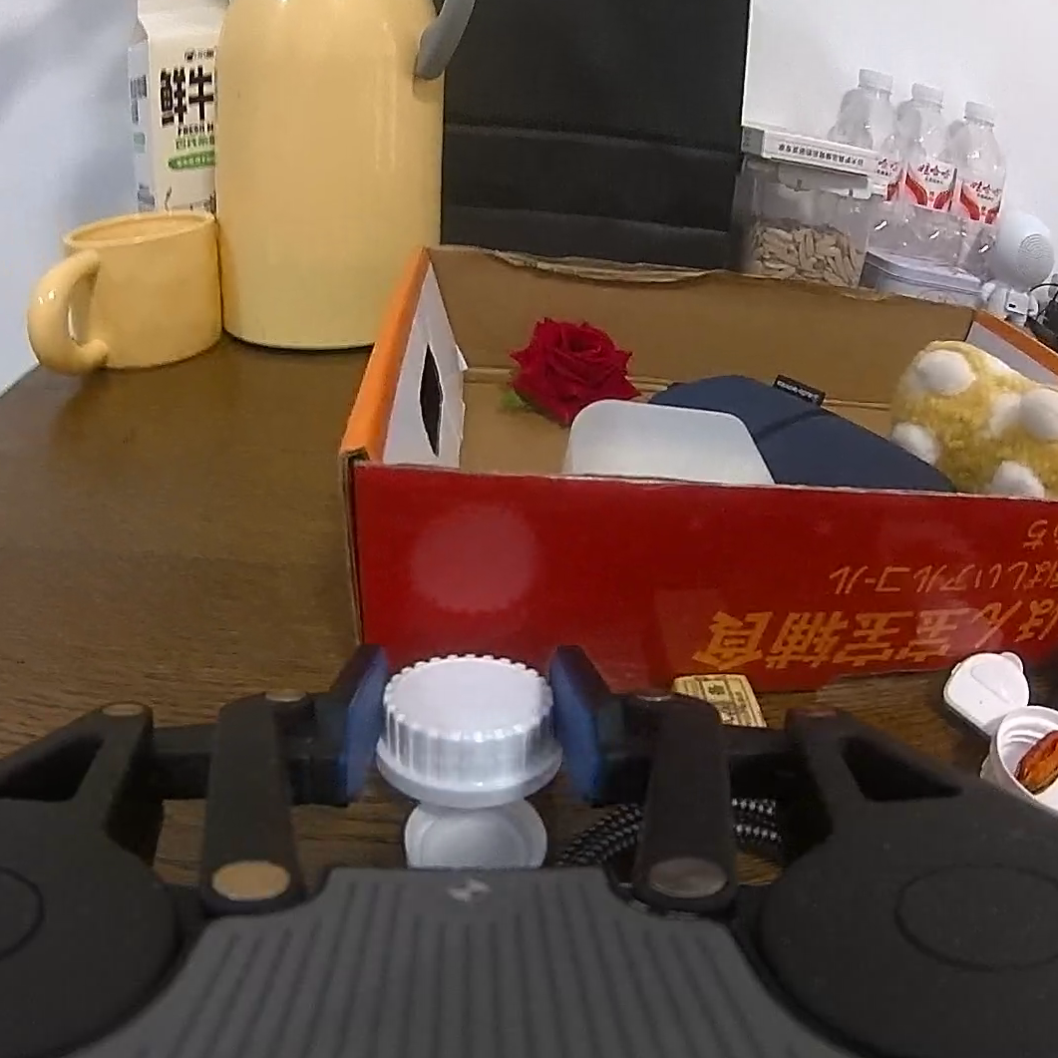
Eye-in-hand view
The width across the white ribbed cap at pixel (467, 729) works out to 3 centimeters.
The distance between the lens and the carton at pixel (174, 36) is 40 centimeters.
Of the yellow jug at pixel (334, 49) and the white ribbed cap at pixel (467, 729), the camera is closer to the white ribbed cap.
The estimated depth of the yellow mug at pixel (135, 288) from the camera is 38 centimeters.
